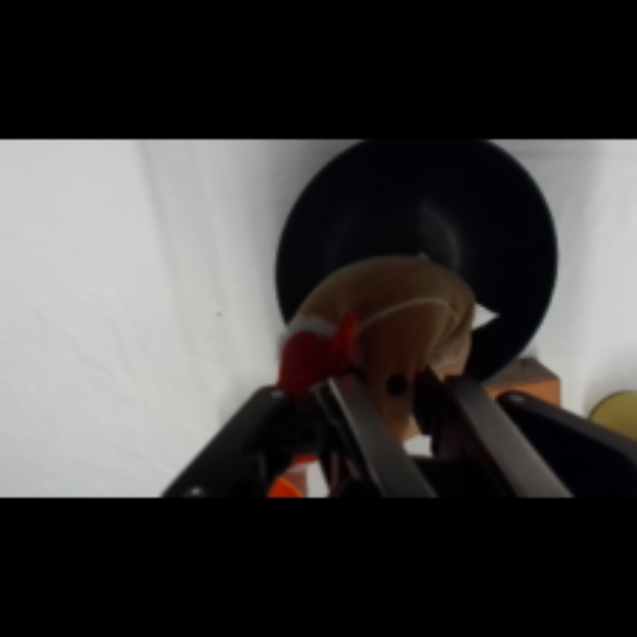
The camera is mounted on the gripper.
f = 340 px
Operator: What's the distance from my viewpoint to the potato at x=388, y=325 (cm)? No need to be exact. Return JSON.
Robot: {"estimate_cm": 13}
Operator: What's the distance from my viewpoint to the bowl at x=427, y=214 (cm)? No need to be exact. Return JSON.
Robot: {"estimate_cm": 26}
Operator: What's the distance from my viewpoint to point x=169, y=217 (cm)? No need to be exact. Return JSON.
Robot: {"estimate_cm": 27}
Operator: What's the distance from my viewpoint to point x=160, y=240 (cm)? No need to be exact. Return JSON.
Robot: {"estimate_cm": 28}
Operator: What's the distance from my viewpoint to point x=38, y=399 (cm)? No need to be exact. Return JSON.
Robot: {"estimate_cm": 33}
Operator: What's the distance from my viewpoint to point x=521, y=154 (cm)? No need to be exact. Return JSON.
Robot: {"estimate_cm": 25}
